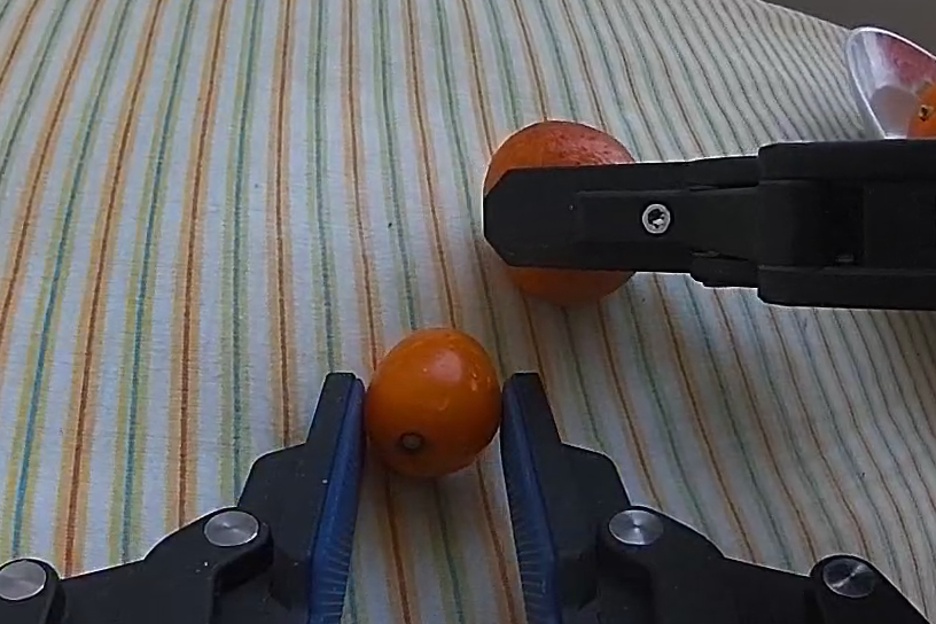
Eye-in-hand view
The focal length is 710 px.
Prompt: To centre the striped cloth seen at [23, 224], which direction would be counterproductive to pan, right or left? Answer in JSON.
Response: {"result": "right"}

Prompt: To group a napkin with the striped cloth seen at [23, 224], which side of the photo, left or right, should it be placed on? Answer in JSON.
Response: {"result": "left"}

